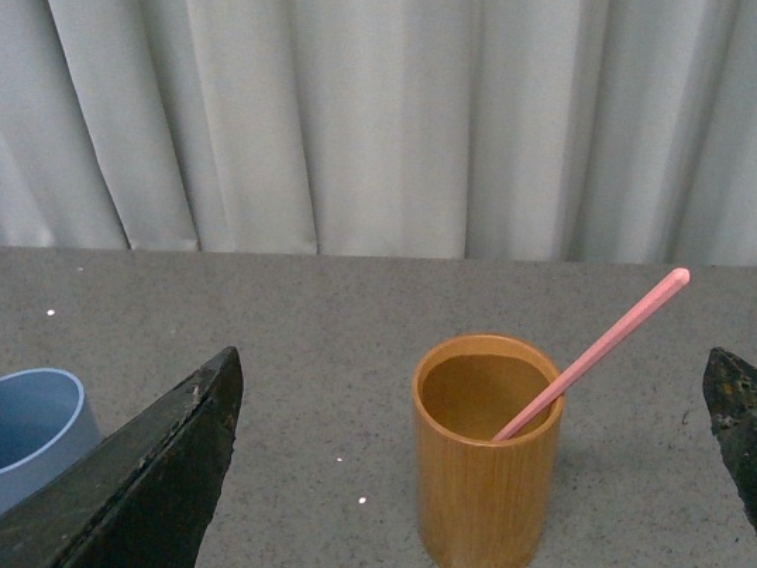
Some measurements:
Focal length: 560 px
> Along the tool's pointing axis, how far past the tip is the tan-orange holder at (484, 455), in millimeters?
111
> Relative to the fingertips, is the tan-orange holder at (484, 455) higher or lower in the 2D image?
lower
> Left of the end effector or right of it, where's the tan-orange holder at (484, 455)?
right
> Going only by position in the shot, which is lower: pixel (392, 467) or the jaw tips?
pixel (392, 467)
